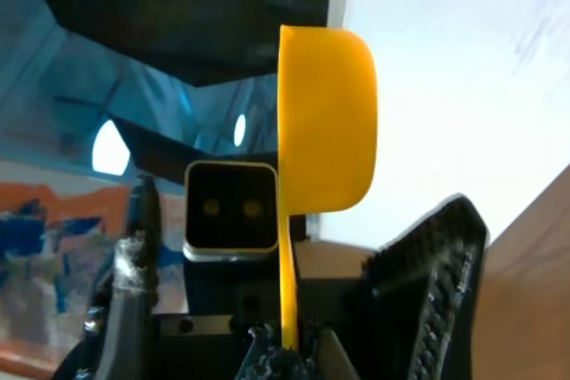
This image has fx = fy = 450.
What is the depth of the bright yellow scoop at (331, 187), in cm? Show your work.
Actual size ≈ 2.4 cm
Endpoints: (279, 187), (368, 187)
Size in the image = 368 - 279 = 89 px
Distance = focal length × actual size / size in the image = 450 × 2.4 / 89 = 12.1 cm
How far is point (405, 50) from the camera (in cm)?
54.5
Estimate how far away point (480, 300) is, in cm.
89.9
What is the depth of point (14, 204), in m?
1.090
